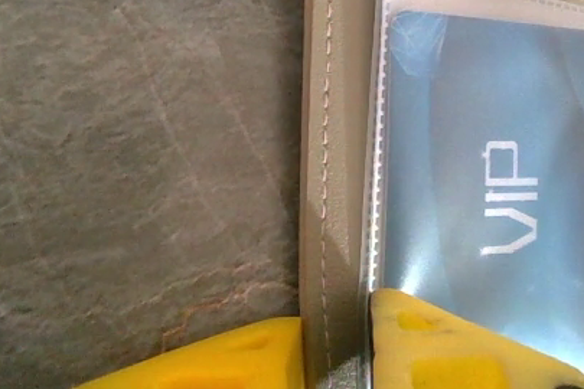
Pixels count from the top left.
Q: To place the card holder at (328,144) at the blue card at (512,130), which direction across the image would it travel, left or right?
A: right
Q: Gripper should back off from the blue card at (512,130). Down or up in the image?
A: down
